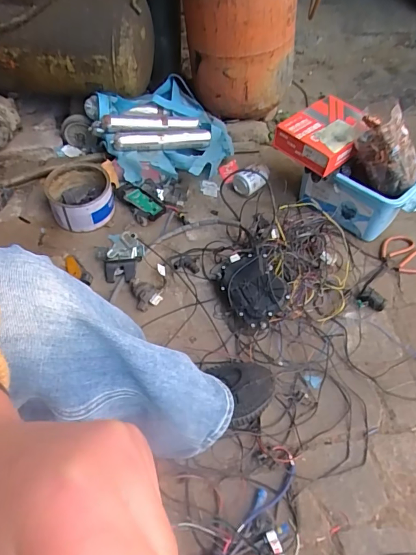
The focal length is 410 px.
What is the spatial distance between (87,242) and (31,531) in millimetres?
895

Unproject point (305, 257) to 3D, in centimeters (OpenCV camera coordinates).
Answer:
(20.9, -4.6, 89.3)

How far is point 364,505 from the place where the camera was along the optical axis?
668mm

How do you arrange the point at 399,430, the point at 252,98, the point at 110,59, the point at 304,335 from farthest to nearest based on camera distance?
the point at 252,98 > the point at 110,59 > the point at 304,335 > the point at 399,430

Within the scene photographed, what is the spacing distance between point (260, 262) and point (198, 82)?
2.033ft

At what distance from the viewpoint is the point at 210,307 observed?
2.864 ft

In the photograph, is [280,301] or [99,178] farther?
[99,178]

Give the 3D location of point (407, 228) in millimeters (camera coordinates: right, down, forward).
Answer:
(493, -125, 1017)

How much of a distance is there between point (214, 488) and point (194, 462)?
0.049m

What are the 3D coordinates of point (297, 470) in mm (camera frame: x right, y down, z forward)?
(142, 304, 688)

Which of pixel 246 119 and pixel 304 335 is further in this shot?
pixel 246 119

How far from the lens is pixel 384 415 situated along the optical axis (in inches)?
29.41

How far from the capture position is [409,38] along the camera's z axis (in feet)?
5.137

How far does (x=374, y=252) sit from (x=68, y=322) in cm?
81.6

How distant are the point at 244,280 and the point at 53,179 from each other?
53.5 cm

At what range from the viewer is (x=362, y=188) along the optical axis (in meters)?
0.893

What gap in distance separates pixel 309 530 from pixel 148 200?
0.723 meters

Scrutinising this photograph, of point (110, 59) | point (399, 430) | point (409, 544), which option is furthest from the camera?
point (110, 59)

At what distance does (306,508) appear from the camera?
663 millimetres

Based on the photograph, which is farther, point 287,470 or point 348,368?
point 348,368

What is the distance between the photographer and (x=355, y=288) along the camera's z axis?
88.7 centimetres

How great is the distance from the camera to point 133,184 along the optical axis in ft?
3.431

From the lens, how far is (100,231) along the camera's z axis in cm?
98.7
